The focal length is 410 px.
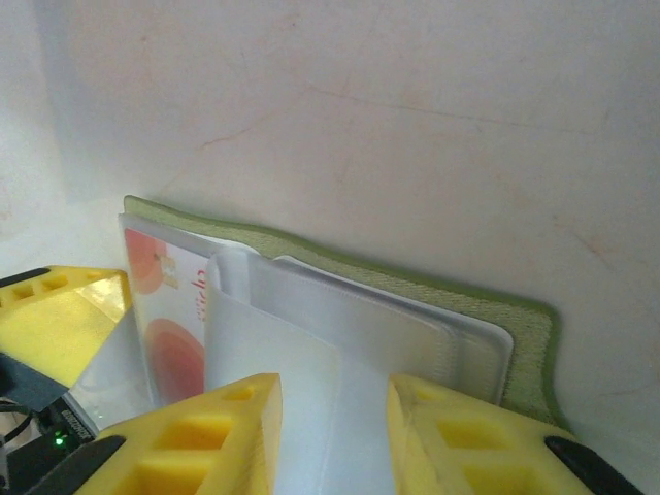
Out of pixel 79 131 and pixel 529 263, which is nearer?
pixel 529 263

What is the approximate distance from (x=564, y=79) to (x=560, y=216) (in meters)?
0.02

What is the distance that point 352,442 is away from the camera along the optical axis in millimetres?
119

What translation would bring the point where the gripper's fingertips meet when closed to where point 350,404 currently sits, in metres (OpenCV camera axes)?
(0.005, 0.011, 0.021)

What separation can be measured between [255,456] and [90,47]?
177 millimetres

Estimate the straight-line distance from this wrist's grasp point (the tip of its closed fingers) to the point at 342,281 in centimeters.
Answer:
2.9

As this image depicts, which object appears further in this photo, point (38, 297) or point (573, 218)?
point (38, 297)

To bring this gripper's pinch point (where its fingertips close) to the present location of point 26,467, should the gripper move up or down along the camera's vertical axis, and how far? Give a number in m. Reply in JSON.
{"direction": "down", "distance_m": 0.141}

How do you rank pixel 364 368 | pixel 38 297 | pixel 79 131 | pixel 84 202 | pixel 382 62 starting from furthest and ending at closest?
1. pixel 84 202
2. pixel 79 131
3. pixel 38 297
4. pixel 364 368
5. pixel 382 62

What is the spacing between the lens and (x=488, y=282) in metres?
0.09

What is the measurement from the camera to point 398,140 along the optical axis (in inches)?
3.56

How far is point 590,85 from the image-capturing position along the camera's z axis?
0.07 meters

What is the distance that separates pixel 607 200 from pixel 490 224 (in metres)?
0.02

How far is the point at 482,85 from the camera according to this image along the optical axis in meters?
0.08

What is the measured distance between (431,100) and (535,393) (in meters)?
0.07

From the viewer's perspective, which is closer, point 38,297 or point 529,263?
point 529,263

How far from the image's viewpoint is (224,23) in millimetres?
114

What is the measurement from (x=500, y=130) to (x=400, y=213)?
1.11 inches

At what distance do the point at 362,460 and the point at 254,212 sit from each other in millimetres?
81

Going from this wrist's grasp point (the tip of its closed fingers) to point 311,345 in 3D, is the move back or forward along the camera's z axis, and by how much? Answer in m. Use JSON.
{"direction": "forward", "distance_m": 0.024}

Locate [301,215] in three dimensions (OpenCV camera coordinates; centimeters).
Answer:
(-0.8, -0.9, 11.5)

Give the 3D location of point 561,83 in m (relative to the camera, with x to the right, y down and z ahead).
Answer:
(0.040, -0.028, 0.068)

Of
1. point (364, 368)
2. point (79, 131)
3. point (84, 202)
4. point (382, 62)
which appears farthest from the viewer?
point (84, 202)

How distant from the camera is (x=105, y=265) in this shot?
22.1cm

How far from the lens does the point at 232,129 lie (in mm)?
125

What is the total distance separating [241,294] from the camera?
0.13 metres

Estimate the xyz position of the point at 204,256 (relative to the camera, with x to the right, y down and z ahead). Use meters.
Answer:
(-0.039, 0.003, 0.128)
